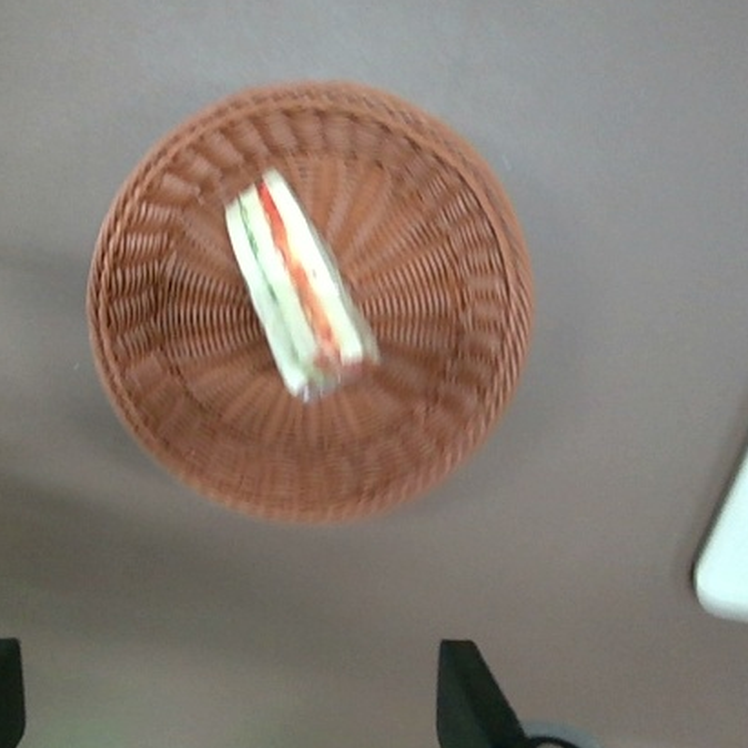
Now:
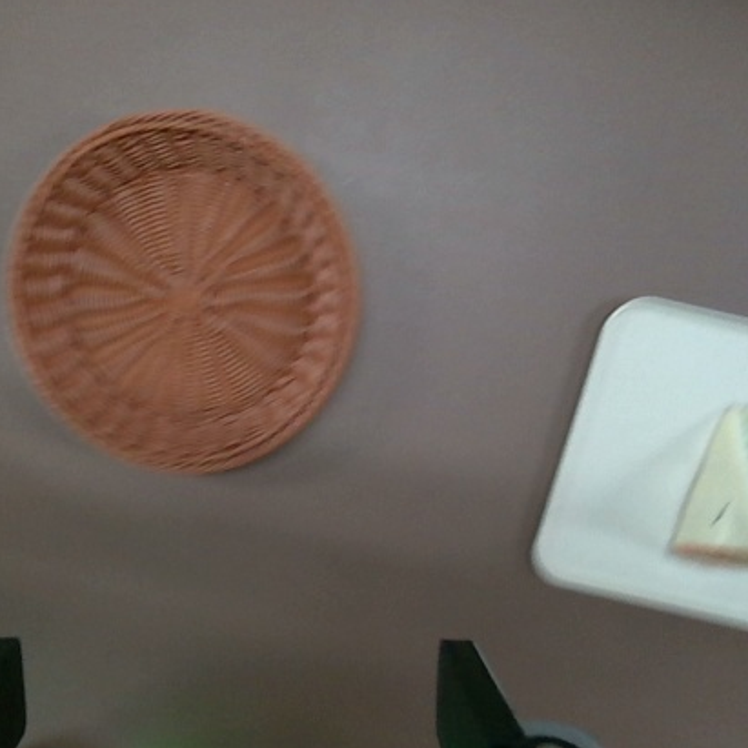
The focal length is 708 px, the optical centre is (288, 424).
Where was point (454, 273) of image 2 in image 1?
[629, 271]
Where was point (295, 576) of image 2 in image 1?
[424, 609]
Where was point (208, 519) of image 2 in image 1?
[326, 555]
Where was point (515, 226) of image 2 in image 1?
[710, 212]
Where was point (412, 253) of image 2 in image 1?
[580, 248]
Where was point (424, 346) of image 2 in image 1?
[587, 357]
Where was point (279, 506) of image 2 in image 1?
[408, 539]
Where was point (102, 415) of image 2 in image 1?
[210, 456]
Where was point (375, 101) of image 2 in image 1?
[548, 54]
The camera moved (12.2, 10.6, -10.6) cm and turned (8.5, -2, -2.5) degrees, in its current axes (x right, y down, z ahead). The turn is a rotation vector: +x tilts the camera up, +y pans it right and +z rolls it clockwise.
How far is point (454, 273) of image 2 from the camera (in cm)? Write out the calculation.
In image 1: (629, 271)
Lens distortion: small
With the camera's turn undone = (629, 271) rotated by (-8.5, 2, 2.5) degrees = (657, 392)
Disparity in x = 657 − 454 = 203 px
Pixels from centre = 657 − 288 = 369 px
Depth = (focal length × move right − pixels from centre × move ahead) ÷ disparity = (708 × 12.2 − 369 × (-10.6)) ÷ 203 = (8637.6 − (-3911.4)) ÷ 203 = 12549 ÷ 203 = 61.8 cm
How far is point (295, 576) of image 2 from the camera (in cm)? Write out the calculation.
In image 1: (424, 609)
Lens distortion: small
With the camera's turn undone = (424, 609) rotated by (-8.5, 2, 2.5) degrees = (447, 735)
Disparity in y = 735 − 576 = 159 px
Pixels from centre = 735 − 424 = 311 px
Depth = (focal length × move down − pixels from centre × move ahead) ÷ disparity = (708 × 10.6 − 311 × (-10.6)) ÷ 159 = (7504.8 − (-3296.6)) ÷ 159 = 10801.4 ÷ 159 = 67.9 cm
